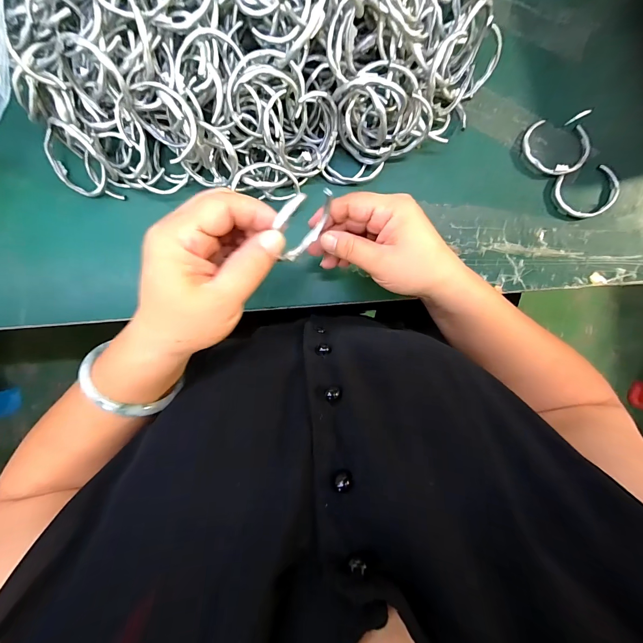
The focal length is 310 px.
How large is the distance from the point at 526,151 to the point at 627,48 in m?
0.14

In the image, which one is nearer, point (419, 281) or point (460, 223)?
point (419, 281)

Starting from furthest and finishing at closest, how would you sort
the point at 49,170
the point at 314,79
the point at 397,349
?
the point at 49,170, the point at 314,79, the point at 397,349

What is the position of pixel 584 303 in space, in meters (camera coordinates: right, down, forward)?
(0.885, -0.062, 1.040)

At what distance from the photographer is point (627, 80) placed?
1.042 ft

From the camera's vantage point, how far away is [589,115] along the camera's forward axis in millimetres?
324

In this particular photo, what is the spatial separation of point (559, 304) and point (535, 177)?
3.059 ft

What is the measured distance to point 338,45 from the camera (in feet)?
0.82

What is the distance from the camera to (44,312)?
0.34 m

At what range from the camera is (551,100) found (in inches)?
12.82

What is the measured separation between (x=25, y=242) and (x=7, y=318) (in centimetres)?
8.3

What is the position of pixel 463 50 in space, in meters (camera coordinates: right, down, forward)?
(0.133, -0.253, 0.289)

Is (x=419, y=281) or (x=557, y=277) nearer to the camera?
(x=419, y=281)

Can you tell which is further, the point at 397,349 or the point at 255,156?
the point at 255,156

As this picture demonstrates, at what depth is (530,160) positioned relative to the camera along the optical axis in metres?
0.33

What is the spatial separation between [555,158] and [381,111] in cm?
20.3

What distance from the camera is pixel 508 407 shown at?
0.643 feet

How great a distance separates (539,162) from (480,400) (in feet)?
0.93

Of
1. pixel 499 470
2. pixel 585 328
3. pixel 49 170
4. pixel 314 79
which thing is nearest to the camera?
pixel 499 470

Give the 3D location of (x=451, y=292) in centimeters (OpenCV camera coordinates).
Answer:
(10.0, -2.3, 23.8)

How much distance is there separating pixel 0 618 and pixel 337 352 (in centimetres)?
20.9

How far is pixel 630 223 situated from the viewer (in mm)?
336

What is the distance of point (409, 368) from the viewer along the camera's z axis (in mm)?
203
